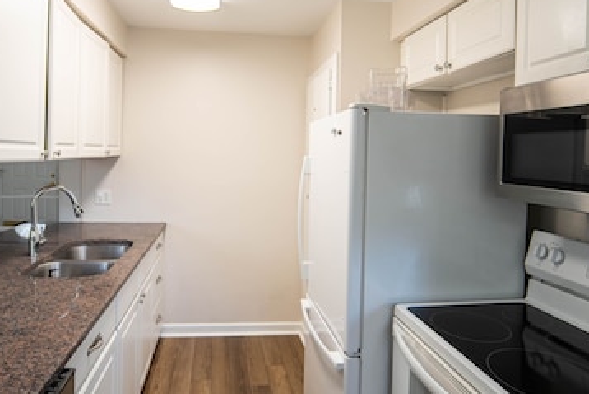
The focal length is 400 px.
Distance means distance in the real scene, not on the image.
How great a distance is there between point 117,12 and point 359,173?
2.20 meters

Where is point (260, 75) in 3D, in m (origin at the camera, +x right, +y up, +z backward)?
(-0.29, 1.01, -3.16)

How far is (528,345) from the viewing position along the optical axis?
1.33 metres

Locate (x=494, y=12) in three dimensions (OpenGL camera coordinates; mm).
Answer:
(811, 767, -1654)

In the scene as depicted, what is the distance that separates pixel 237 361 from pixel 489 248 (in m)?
1.95

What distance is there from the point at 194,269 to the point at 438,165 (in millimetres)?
2218

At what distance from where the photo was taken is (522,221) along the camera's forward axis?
1.72 meters

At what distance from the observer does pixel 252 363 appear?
2890 millimetres

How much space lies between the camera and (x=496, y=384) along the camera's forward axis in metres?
1.07

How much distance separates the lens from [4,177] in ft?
7.84

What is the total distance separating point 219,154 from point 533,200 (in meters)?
2.30

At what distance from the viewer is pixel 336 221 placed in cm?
172

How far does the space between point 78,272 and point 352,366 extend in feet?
4.89

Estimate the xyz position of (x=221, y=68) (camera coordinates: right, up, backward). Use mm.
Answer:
(-605, 1048, -3100)

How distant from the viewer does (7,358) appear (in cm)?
98

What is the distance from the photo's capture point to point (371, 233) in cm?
160

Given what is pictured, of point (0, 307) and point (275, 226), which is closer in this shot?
point (0, 307)

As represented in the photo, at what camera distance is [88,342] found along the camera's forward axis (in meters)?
1.27

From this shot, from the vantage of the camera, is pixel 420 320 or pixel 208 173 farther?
pixel 208 173

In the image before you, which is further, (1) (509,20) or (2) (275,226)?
(2) (275,226)

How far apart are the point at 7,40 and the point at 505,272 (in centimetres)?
213

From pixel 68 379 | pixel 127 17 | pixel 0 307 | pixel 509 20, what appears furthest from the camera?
pixel 127 17

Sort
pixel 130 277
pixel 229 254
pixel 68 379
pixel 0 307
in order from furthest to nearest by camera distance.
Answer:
pixel 229 254 > pixel 130 277 > pixel 0 307 > pixel 68 379
